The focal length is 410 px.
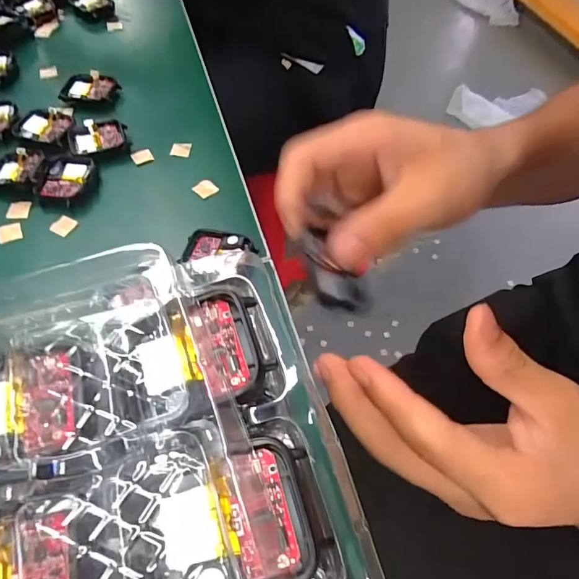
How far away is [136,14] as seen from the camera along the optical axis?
48.9 cm

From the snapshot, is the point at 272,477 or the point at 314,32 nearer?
the point at 272,477

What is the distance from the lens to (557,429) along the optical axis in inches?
6.75

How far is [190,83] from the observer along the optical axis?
1.276 feet

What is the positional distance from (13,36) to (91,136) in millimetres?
178

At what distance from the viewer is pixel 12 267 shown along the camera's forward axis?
26.9 cm

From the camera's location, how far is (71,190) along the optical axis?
294 mm

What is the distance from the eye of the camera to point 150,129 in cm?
35.0

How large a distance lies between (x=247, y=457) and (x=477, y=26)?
2270mm

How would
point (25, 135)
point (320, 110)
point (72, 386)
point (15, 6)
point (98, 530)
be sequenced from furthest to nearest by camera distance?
point (320, 110), point (15, 6), point (25, 135), point (72, 386), point (98, 530)

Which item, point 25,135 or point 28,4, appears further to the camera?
point 28,4

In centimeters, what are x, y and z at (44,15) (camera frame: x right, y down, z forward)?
(-25.6, -28.4, 43.1)

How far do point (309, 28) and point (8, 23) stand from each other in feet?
1.273

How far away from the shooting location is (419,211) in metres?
0.210

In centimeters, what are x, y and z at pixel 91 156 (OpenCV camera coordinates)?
(-15.3, -10.2, 31.4)

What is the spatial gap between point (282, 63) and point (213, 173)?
37.6 centimetres

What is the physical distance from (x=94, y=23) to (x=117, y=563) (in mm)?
507

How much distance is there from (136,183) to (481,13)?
7.071 ft

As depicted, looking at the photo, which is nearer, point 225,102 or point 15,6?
point 15,6

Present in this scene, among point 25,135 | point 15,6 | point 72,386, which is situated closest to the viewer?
point 72,386

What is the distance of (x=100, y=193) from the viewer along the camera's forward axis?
30.7cm

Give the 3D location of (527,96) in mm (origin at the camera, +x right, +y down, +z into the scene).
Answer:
(897, -727, 1648)

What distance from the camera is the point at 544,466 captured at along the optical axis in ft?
0.530
